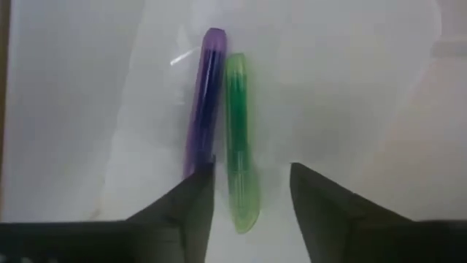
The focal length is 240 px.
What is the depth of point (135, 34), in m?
0.10
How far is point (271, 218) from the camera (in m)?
0.13
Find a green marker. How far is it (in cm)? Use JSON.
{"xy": [241, 139], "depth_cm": 11.0}
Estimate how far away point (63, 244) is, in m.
0.04
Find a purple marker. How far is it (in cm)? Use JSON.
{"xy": [205, 103], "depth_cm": 10.5}
